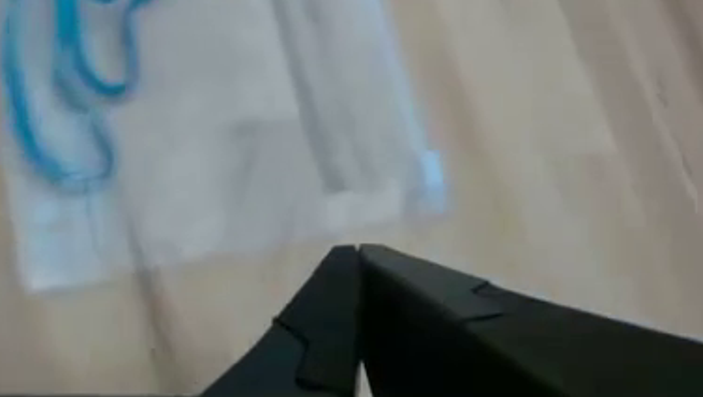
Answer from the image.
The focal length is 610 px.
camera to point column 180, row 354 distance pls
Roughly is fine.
17cm from the camera.
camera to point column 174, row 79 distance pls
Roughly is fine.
20cm from the camera.
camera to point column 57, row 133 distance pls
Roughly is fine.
17cm from the camera.
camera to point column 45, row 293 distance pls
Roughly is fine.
16cm from the camera.
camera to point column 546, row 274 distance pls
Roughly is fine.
26cm from the camera.
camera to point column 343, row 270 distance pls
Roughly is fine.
9cm from the camera.
